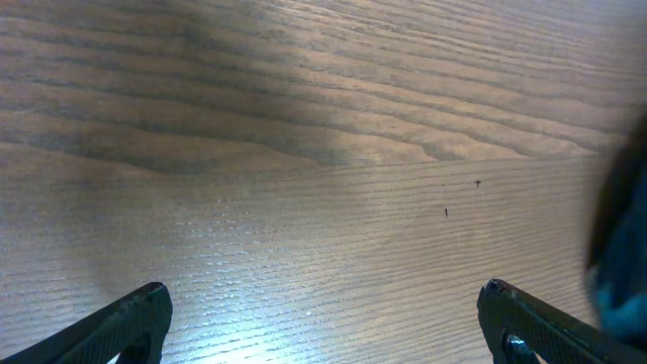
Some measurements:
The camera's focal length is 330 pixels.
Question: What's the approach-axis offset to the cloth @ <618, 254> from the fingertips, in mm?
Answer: 160 millimeters

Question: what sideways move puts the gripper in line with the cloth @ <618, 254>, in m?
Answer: right by 0.259 meters

